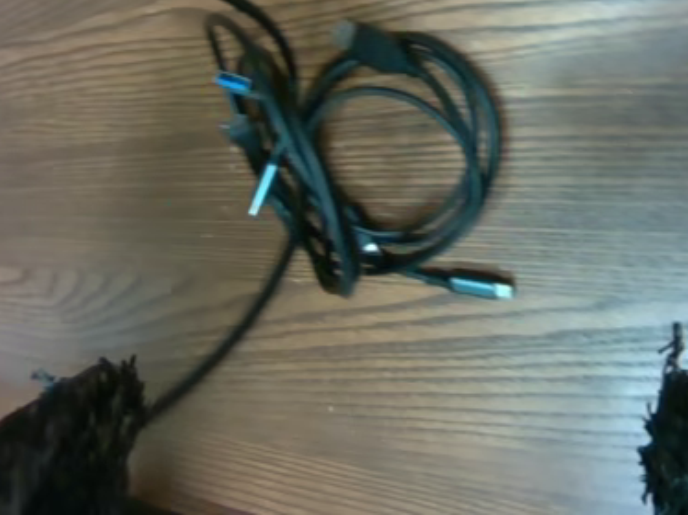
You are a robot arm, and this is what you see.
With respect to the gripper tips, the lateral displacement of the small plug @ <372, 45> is 1.4 centimetres left.
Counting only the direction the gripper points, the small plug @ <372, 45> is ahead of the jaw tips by 18.8 centimetres.
